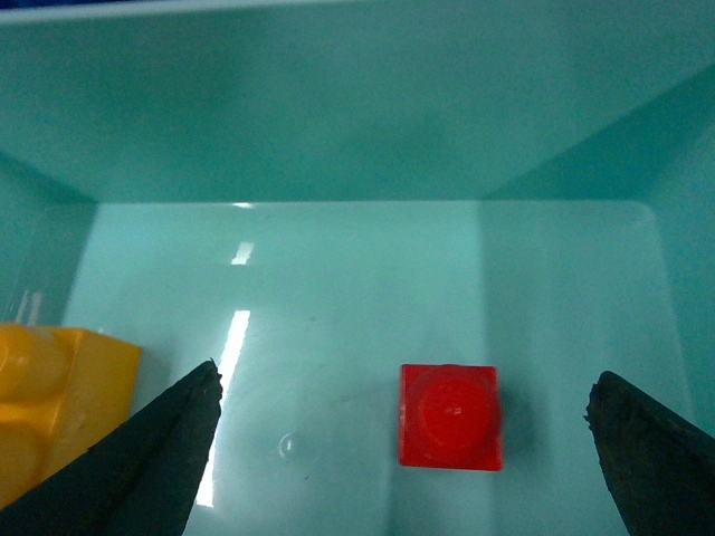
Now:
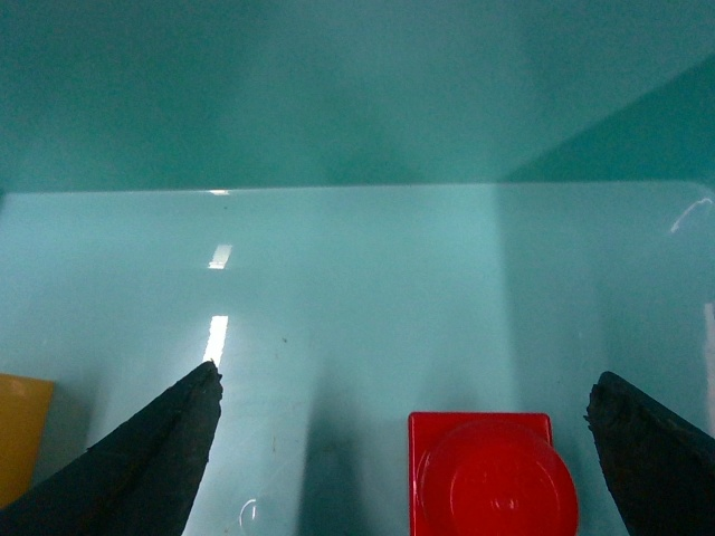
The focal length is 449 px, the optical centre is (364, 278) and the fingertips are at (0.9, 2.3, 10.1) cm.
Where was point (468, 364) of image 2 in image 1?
[453, 338]
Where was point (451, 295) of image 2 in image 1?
[440, 287]
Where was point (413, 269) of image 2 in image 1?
[410, 267]
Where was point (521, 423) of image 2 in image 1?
[476, 372]
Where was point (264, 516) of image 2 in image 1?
[297, 446]
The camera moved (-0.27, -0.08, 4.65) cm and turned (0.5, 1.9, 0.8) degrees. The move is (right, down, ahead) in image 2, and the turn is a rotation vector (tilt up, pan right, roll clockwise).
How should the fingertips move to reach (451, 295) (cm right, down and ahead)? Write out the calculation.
Match in image 1: (440, 287)
Lens distortion: small
Corrected for the turn = (440, 287) rotated by (-0.5, -1.9, -0.8) degrees = (425, 290)
Shift in x = 425 − 451 = -26 px
Pixels from centre = 425 − 364 = 61 px
Depth = (focal length × move right − pixels from centre × move ahead) ÷ shift = (449 × (-0.27) − 61 × 4.65) ÷ (-26) = (-121.23 − 283.65) ÷ (-26) = -404.88 ÷ (-26) = 15.6 cm
Right of the camera = (x − centre x) × depth ÷ focal length = (451 − 364) × 15.6 ÷ 449 = 3.0 cm
Down from the camera = (y − centre y) × depth ÷ focal length = (295 − 278) × 15.6 ÷ 449 = 0.6 cm
Offset = (right, down, depth) − fingertips = (3.0, 0.6, 15.6) − (0.9, 2.3, 10.1) = (2.1, -1.7, 5.5) cm
Between the fingers? no
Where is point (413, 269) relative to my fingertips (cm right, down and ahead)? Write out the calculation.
Match in image 1: (410, 267)
Lens distortion: small
Corrected for the turn = (410, 267) rotated by (-0.5, -1.9, -0.8) degrees = (395, 270)
Shift in x = 395 − 413 = -18 px
Pixels from centre = 395 − 364 = 31 px
Depth = (focal length × move right − pixels from centre × move ahead) ÷ shift = (449 × (-0.27) − 31 × 4.65) ÷ (-18) = (-121.23 − 144.15) ÷ (-18) = -265.38 ÷ (-18) = 14.7 cm
Right of the camera = (x − centre x) × depth ÷ focal length = (413 − 364) × 14.7 ÷ 449 = 1.6 cm
Down from the camera = (y − centre y) × depth ÷ focal length = (269 − 278) × 14.7 ÷ 449 = -0.3 cm
Offset = (right, down, depth) − fingertips = (1.6, -0.3, 14.7) − (0.9, 2.3, 10.1) = (0.7, -2.6, 4.6) cm
Between the fingers? no
